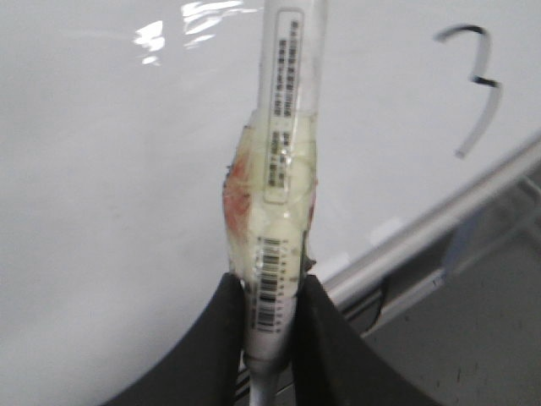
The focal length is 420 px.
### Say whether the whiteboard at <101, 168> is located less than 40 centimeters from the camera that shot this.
Yes.

